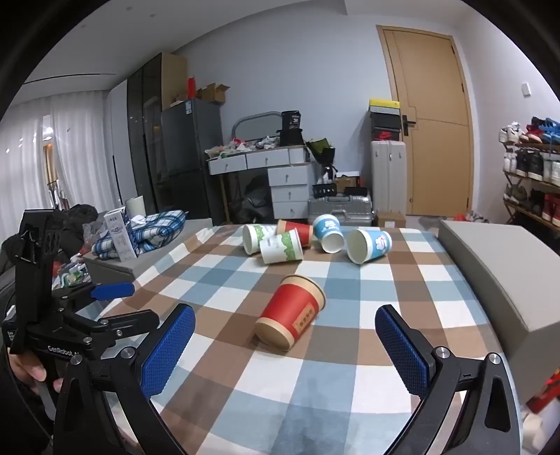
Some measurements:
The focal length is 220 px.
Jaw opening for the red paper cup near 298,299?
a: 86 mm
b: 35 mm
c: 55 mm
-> c
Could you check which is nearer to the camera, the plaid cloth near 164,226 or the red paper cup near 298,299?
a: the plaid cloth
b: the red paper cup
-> b
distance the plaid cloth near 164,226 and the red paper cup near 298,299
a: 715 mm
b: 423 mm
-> b
